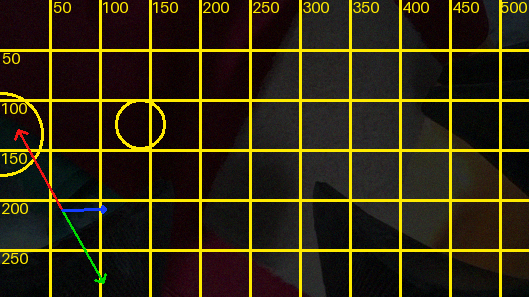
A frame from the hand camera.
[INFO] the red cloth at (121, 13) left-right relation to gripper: left
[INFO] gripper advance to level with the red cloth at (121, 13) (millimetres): 83
